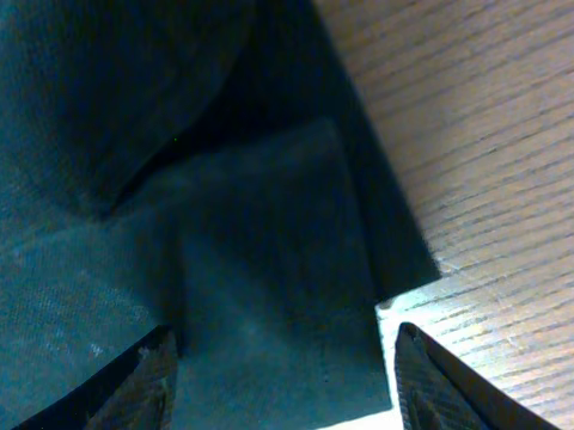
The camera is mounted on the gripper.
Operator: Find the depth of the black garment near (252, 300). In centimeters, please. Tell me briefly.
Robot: The range from the camera to the black garment near (252, 300) is 10.1 centimeters.
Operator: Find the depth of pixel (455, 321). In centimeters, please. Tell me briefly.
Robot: The range from the camera to pixel (455, 321) is 10.6 centimeters.
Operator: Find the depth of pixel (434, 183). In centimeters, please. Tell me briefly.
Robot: The range from the camera to pixel (434, 183) is 9.3 centimeters.
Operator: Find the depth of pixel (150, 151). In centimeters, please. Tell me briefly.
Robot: The range from the camera to pixel (150, 151) is 9.0 centimeters.
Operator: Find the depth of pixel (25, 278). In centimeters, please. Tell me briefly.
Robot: The range from the camera to pixel (25, 278) is 10.3 centimeters.
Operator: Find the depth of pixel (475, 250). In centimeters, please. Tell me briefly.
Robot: The range from the camera to pixel (475, 250) is 9.9 centimeters.
